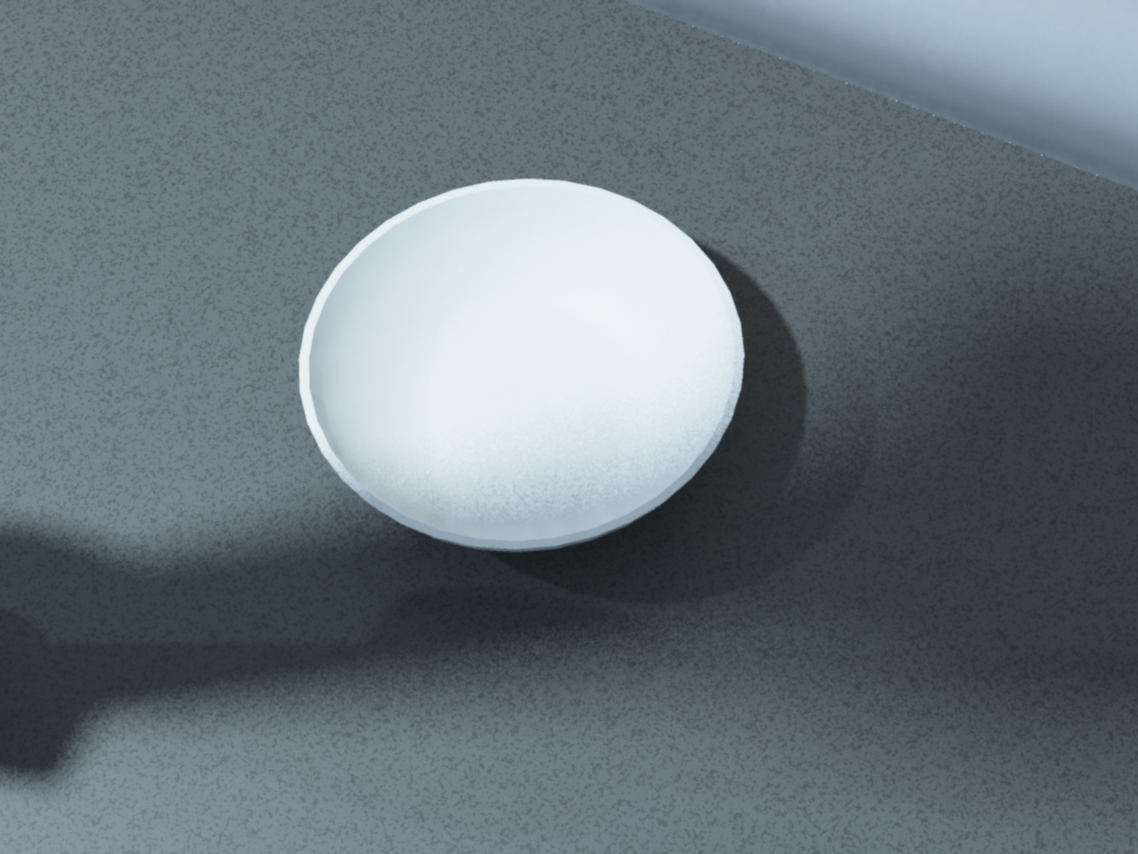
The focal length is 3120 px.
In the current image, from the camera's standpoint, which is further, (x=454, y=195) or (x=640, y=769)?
(x=454, y=195)

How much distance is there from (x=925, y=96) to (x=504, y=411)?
504mm

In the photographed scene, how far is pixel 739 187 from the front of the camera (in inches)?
43.11

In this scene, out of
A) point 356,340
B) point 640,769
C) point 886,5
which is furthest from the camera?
point 356,340

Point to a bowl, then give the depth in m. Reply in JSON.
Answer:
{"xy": [521, 364], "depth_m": 1.054}

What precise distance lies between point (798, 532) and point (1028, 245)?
14.1 cm

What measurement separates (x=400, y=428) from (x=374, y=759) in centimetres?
12.0

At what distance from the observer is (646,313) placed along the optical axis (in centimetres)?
105.3

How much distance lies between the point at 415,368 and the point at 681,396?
91 mm

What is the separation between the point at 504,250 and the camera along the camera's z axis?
1.064 metres

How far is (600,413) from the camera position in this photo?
3.418ft

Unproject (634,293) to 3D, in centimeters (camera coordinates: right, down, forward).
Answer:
(2.2, -4.5, 105.5)

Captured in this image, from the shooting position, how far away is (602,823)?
96.5 centimetres

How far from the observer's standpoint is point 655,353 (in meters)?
1.048

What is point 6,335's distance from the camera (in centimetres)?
107.5

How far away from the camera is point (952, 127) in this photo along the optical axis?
1105mm

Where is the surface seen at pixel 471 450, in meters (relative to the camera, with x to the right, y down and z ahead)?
(-0.032, 0.008, 1.036)

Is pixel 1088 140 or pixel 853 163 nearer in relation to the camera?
pixel 1088 140
